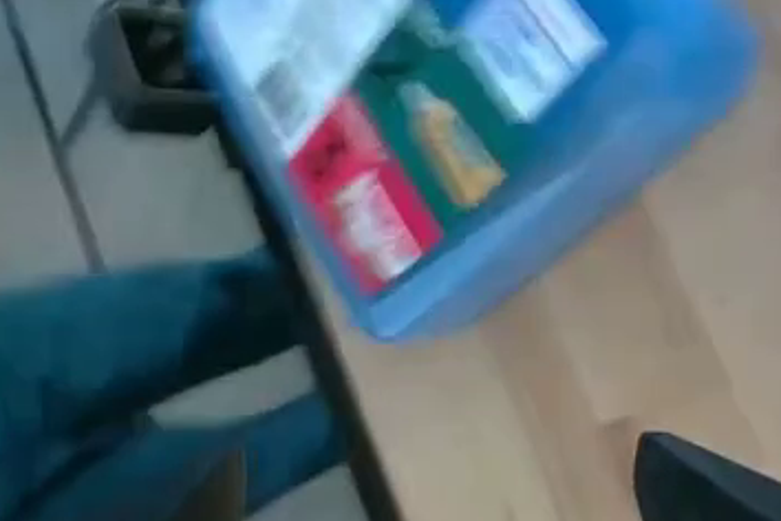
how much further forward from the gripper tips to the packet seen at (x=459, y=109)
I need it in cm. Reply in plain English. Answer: Moving straight along its axis, the tool tip reaches the level of the packet seen at (x=459, y=109) after 9.9 cm.
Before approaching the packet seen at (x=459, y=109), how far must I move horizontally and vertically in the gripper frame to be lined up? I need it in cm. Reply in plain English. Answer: The alignment correction needed for the packet seen at (x=459, y=109) in the gripper's frame is 0.6 cm to the right and 4.9 cm up.
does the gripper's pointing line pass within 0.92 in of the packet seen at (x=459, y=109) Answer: no
